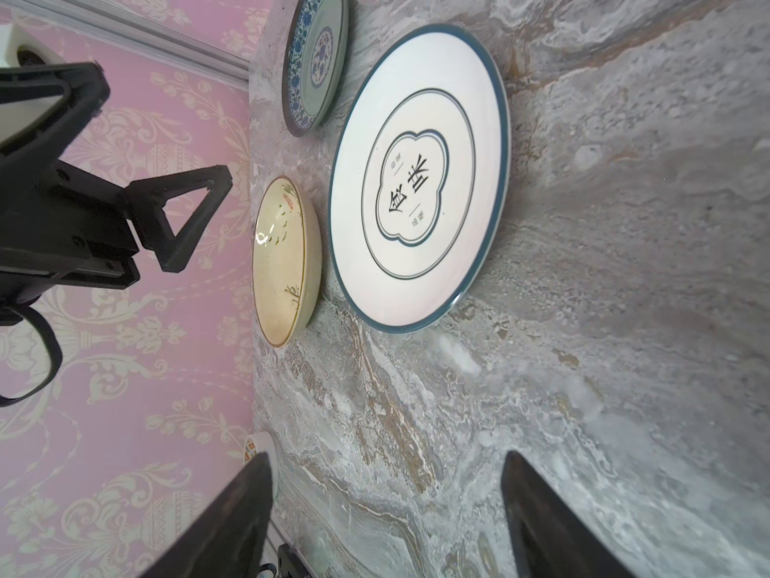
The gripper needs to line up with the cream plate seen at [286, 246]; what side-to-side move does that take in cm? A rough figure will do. left 13
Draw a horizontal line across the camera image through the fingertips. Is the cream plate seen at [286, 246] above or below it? above
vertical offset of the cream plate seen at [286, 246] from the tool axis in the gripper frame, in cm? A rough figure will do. down 6
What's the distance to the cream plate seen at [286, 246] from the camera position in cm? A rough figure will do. 42
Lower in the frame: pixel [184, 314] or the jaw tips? the jaw tips
